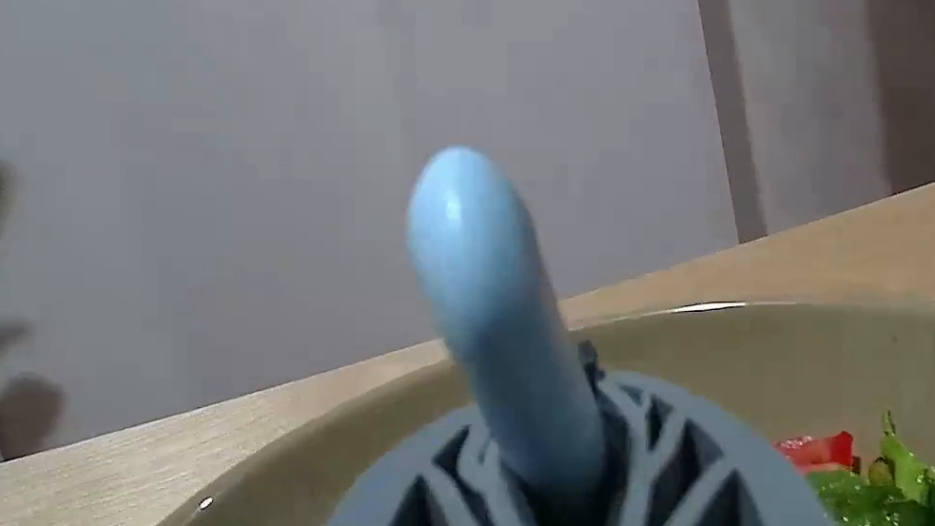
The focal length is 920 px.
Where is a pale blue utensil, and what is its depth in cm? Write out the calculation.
Location: (496, 340)
Edge pixels: (455, 361), (562, 319)
Size in pixels = √((562 − 455)² + (361 − 319)²) = 115 px
Actual size ≈ 1.1 cm
Depth = focal length × actual size ÷ size in pixels = 920 × 1.1 ÷ 115 = 8.8 cm
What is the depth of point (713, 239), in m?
1.624
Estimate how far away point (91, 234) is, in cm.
144.3
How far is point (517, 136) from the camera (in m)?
1.497
